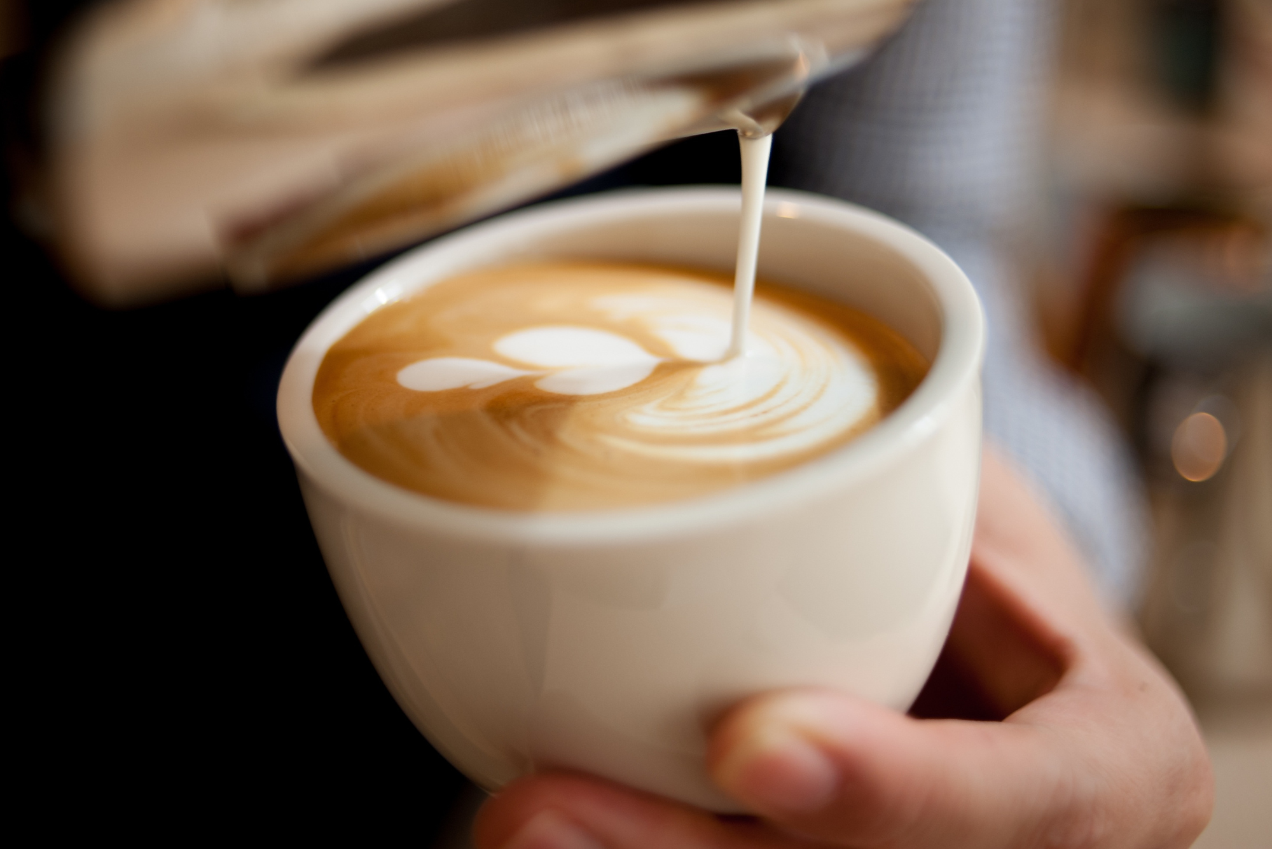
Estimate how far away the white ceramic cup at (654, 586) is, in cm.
32.2
